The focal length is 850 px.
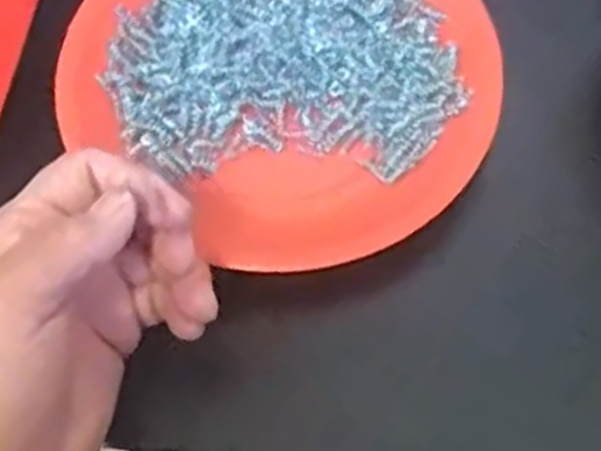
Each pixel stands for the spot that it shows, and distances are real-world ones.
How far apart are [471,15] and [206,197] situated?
0.485 feet

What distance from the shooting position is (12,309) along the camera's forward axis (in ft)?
0.84

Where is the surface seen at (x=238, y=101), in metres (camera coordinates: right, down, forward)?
(-0.029, -0.057, 0.398)

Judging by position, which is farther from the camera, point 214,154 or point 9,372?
point 214,154

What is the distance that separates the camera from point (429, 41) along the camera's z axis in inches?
15.78

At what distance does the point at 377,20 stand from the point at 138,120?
0.12m

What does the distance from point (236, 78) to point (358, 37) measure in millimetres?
61

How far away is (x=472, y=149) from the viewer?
370mm

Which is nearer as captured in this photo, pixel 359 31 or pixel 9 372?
pixel 9 372

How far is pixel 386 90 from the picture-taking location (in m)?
0.39

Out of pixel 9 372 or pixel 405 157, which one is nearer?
pixel 9 372

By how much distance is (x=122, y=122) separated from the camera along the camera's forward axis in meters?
0.39

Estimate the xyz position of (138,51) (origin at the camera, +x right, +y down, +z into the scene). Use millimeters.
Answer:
(-77, -83, 409)

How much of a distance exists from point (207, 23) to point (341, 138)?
8.5 centimetres

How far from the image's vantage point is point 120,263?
0.32 meters

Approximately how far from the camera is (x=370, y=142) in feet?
1.28

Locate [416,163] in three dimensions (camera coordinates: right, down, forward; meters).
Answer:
(0.052, -0.028, 0.382)

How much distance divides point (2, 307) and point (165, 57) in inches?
7.22

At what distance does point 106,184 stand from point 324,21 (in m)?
0.16

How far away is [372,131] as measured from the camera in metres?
0.39

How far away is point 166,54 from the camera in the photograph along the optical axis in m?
0.41
